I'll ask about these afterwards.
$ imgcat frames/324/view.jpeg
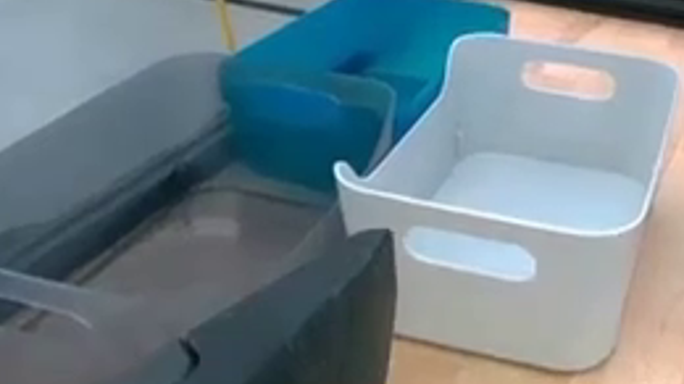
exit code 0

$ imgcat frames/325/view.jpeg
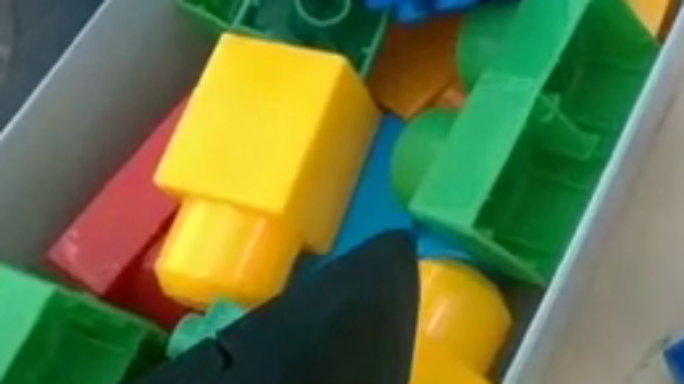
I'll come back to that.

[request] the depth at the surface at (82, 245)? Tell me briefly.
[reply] I'd say 0.223 m.
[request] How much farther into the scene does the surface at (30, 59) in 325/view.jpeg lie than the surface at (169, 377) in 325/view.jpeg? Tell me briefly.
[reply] That's about 0.149 m.
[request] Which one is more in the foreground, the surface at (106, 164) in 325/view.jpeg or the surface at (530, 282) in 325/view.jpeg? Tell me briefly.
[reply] The surface at (530, 282) in 325/view.jpeg is nearer the lens.
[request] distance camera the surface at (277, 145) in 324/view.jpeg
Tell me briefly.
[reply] It's roughly 0.520 m from the lens.
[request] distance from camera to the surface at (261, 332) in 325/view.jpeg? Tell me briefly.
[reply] Approximately 0.081 m.
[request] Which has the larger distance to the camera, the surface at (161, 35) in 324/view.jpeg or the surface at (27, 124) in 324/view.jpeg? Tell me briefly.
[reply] the surface at (161, 35) in 324/view.jpeg
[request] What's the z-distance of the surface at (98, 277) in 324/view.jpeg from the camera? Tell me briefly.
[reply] Somewhere near 0.472 m.
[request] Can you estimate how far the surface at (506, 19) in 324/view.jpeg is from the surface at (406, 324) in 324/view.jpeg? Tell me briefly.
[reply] Best guess: 0.274 m.
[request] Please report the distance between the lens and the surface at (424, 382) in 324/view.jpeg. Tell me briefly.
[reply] 0.388 m or so.
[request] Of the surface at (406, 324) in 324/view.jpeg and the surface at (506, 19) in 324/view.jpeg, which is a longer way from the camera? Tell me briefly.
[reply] Farther: the surface at (506, 19) in 324/view.jpeg
